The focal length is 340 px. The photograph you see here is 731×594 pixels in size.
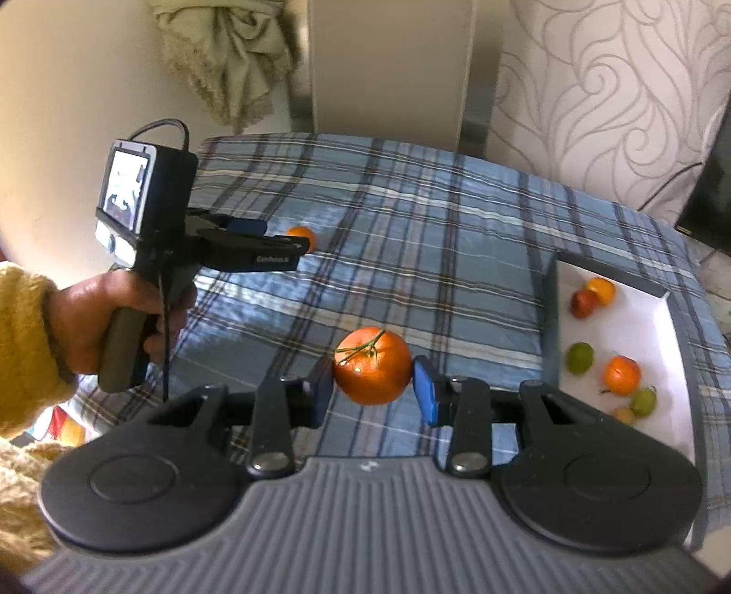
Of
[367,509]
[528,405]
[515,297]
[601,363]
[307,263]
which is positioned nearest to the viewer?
[367,509]

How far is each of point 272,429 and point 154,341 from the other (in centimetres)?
18.9

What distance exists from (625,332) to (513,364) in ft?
0.507

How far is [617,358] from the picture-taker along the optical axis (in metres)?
0.240

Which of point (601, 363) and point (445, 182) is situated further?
point (445, 182)

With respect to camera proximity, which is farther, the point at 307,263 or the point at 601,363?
the point at 307,263

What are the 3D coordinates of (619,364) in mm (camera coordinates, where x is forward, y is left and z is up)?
(234, -219, -74)

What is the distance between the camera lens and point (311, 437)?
0.751 feet

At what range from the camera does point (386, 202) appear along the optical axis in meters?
0.442

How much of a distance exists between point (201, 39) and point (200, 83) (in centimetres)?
8.3

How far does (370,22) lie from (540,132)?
37.8cm

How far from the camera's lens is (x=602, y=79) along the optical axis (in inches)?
16.94

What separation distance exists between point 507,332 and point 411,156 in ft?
1.013

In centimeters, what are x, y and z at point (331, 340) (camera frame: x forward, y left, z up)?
(29.4, 3.4, -5.2)

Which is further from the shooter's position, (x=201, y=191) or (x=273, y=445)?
(x=201, y=191)

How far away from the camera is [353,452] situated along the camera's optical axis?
0.222 metres

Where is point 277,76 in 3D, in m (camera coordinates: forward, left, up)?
(0.531, 0.172, 0.379)

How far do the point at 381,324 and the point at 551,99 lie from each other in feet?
1.753

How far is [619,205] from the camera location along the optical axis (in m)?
0.465

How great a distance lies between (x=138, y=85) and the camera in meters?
0.405

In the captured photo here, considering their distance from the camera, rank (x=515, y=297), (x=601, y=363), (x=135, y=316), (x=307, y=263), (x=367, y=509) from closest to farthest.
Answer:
(x=367, y=509) → (x=135, y=316) → (x=601, y=363) → (x=515, y=297) → (x=307, y=263)

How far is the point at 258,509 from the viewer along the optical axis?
42 millimetres

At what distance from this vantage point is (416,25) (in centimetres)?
44.4
